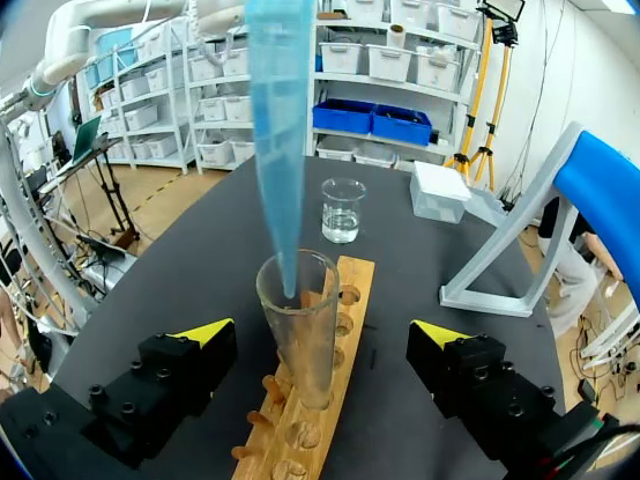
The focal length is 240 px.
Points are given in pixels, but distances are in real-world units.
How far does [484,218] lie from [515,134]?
6.894 feet

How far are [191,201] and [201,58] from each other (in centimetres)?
128.2

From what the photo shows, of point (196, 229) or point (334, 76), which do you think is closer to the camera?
point (196, 229)

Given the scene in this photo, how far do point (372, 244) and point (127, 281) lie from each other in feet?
1.320

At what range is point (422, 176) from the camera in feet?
1.433

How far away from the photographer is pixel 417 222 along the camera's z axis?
429 millimetres

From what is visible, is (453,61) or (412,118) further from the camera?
(412,118)

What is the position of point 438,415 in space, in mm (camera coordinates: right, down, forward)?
(120, 180, 179)

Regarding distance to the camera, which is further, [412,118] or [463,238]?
[412,118]

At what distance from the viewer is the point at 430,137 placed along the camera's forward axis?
1.561 m

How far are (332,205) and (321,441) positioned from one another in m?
0.285

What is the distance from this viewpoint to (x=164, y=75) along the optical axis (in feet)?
5.316

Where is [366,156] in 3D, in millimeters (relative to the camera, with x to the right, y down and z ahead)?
(371, -663, 1843)

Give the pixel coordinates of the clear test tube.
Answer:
(298, 338)

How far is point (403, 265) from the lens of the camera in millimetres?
347

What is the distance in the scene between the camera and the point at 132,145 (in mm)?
2311

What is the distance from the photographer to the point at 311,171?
57.8 cm

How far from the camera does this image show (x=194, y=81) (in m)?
1.655

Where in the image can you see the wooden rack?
(297,475)
